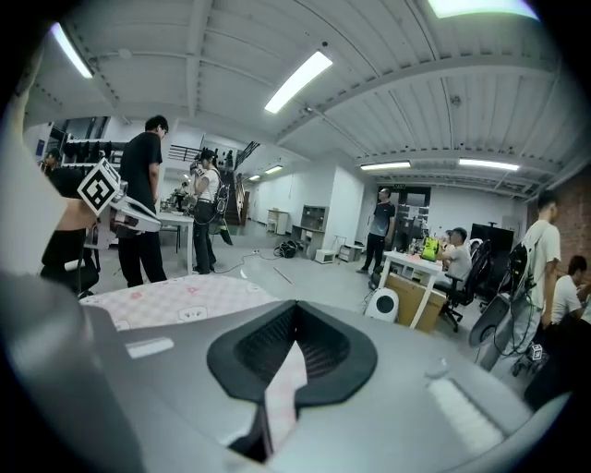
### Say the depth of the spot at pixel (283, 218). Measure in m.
4.273 meters.

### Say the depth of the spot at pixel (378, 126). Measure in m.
1.879 meters.

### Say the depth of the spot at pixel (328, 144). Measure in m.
2.960 meters.

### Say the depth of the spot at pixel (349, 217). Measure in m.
3.709 meters.

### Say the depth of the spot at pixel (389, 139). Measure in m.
2.172 meters.

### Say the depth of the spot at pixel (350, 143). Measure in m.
2.729 meters.

